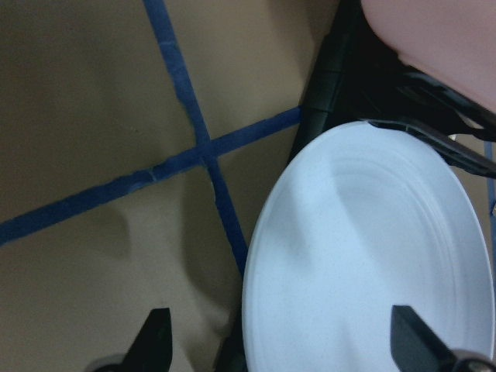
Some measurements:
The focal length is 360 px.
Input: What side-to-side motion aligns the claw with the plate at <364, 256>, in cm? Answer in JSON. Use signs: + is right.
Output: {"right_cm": 6.2}
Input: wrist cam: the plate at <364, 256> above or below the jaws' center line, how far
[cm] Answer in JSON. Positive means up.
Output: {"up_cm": 0.4}
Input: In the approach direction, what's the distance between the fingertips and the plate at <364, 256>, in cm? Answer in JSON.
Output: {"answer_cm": 7.5}
